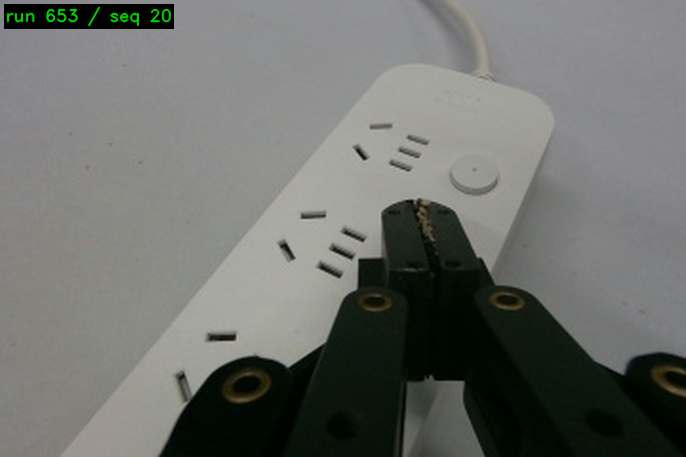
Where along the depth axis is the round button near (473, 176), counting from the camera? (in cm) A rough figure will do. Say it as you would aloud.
Thirteen centimetres
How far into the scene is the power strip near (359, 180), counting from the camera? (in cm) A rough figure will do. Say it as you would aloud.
Thirteen centimetres
